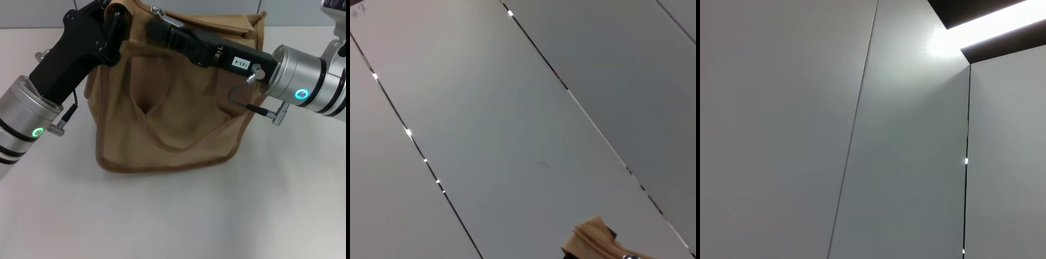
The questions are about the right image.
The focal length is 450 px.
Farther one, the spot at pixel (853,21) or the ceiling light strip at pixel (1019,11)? The ceiling light strip at pixel (1019,11).
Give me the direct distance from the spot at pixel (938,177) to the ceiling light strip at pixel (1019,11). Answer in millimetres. 2047 millimetres.
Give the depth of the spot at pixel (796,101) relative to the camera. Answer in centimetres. 61.1 centimetres.
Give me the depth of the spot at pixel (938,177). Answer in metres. 0.964 metres.
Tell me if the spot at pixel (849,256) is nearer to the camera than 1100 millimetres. Yes.
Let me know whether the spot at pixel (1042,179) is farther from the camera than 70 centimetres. Yes.
